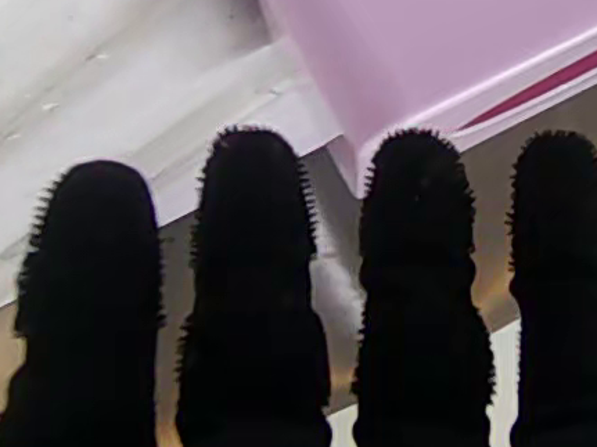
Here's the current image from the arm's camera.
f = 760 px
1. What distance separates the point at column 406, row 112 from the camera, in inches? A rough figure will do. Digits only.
7
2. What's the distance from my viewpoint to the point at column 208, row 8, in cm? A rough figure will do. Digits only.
25
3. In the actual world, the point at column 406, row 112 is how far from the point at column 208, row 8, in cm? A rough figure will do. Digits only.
10
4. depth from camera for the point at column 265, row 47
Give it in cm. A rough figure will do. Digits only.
31
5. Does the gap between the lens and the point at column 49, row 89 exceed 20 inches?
no
